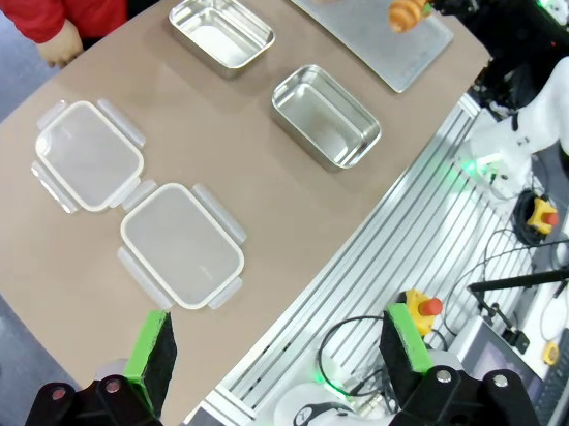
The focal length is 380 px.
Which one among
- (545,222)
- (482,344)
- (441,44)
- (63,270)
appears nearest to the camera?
(63,270)

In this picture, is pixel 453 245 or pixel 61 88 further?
pixel 453 245

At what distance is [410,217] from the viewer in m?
0.854

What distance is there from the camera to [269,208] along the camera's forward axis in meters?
0.624

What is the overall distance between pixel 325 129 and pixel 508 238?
64.4cm

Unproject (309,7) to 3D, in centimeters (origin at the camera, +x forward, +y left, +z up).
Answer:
(74.2, -5.7, 45.2)

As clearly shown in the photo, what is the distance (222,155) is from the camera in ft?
2.047

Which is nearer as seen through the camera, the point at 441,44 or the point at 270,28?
the point at 270,28

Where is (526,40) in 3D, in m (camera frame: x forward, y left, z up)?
(1.503, -1.246, 0.884)

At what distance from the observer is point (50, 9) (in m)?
0.494

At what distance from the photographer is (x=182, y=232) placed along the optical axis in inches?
22.86

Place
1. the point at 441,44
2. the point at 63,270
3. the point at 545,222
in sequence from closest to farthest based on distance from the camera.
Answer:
the point at 63,270
the point at 441,44
the point at 545,222

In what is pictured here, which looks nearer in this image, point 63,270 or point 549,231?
point 63,270

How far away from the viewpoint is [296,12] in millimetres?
731

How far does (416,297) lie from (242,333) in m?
0.400

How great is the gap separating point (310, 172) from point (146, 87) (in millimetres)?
333

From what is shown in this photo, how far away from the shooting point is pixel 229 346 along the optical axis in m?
0.561

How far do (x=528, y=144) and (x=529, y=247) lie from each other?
342 mm

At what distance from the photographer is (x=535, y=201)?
3.010ft

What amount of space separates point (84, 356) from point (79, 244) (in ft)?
0.586

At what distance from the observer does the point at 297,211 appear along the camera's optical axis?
0.635 meters

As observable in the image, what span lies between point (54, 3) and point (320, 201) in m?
0.602

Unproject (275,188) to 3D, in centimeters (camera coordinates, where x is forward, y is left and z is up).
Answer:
(63.4, 1.5, 4.1)
